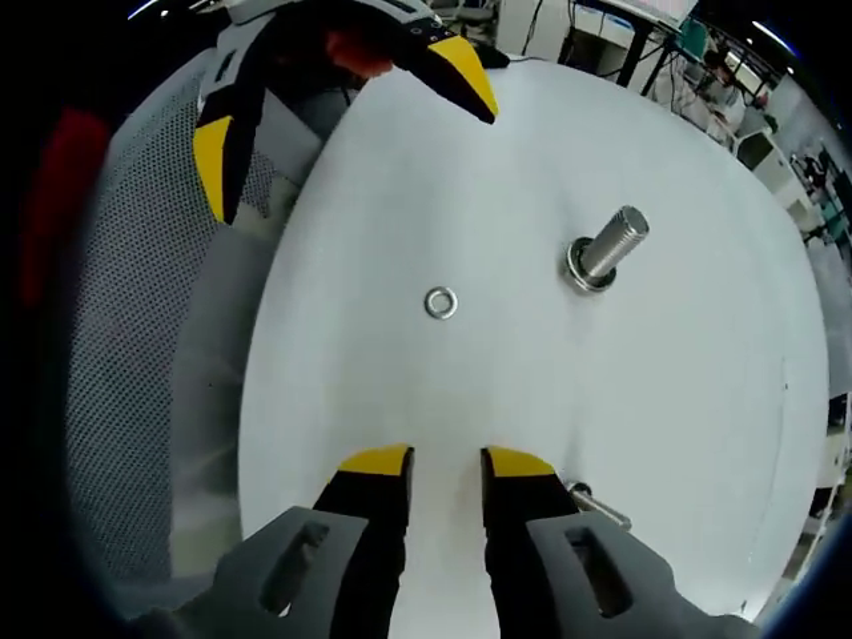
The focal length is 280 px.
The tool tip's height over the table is 0.7 inches.
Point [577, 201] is 0.0 inches above the table.
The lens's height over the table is 6.1 inches.
